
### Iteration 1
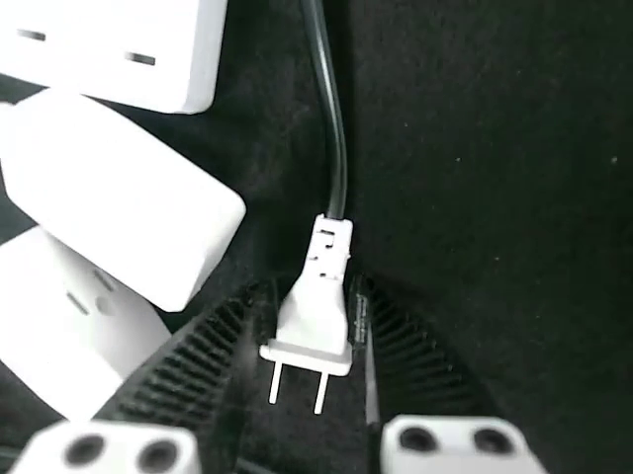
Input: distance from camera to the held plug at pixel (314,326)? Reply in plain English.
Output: The held plug at pixel (314,326) sits about 4.5 in away.

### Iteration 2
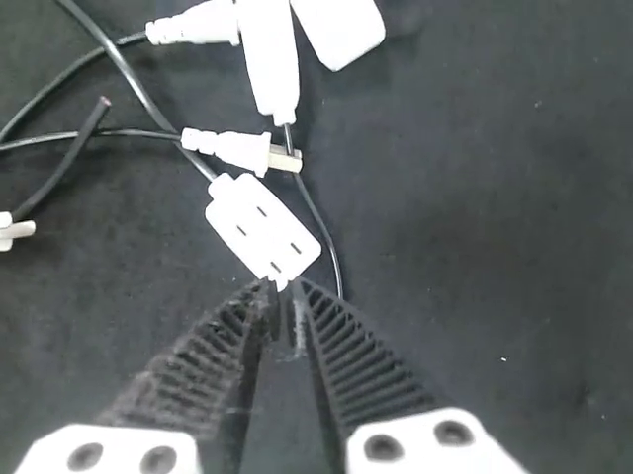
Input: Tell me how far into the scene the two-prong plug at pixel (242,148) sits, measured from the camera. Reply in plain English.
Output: Approximately 7.7 in.

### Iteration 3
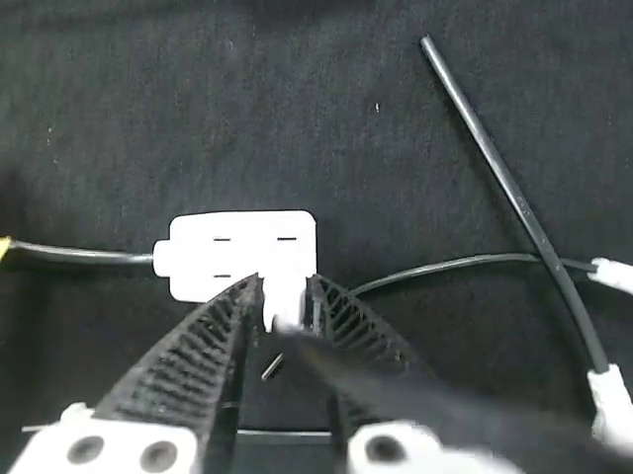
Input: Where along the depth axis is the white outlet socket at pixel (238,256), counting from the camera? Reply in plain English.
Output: I'd estimate 5.7 in.

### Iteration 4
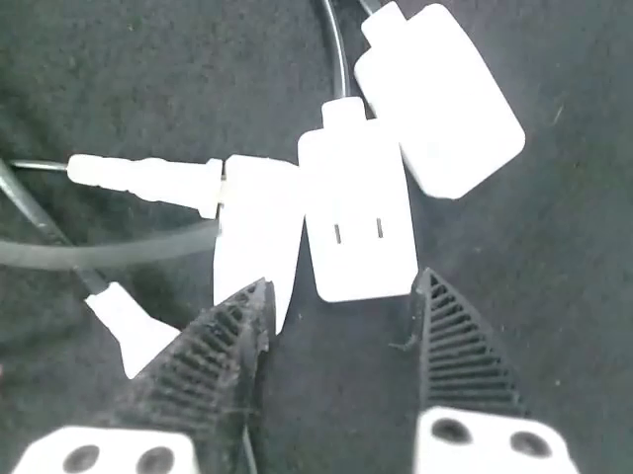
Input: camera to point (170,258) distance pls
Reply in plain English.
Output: I'd say 5.6 in.
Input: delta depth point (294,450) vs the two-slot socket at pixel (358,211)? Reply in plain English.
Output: Depth difference is 1.4 in.

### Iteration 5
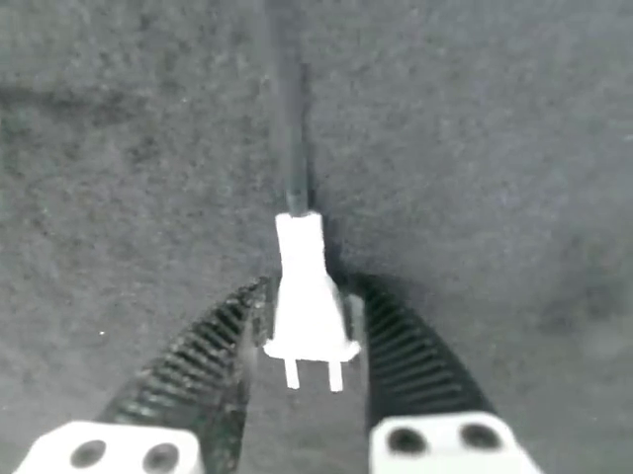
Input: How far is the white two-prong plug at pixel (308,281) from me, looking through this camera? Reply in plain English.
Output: Roughly 4.3 in.
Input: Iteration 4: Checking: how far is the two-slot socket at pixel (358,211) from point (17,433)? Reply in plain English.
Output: That's roughly 5.2 in.
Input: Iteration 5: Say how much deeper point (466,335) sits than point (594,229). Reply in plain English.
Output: I'd say 0.9 in.
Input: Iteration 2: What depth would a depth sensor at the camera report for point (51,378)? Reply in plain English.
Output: About 8.2 in from the camera.
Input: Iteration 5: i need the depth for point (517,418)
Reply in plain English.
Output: Approximately 5.3 in.
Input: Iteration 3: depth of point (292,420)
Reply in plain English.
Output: It's roughly 6.5 in from the lens.
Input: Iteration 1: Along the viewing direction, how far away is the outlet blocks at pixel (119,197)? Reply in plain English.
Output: 3.7 in or so.
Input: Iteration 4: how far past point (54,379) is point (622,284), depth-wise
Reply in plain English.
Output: Roughly 1.0 in farther from the camera.
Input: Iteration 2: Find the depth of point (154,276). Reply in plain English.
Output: Point (154,276) sits about 8.3 in away.
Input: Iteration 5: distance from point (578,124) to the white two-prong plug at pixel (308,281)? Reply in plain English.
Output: About 2.6 in apart.
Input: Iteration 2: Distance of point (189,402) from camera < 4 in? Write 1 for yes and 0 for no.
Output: 1
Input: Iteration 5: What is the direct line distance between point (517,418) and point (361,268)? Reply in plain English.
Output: 2.8 in
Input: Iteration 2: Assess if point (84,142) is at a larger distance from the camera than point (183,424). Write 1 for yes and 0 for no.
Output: 1
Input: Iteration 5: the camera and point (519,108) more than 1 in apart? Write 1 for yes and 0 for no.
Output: 1
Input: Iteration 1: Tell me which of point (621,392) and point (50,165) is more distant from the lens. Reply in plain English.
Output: Point (621,392) sits farther back.
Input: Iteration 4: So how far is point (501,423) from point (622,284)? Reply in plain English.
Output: I get 5.0 in.
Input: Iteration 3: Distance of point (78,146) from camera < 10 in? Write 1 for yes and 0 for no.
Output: 1
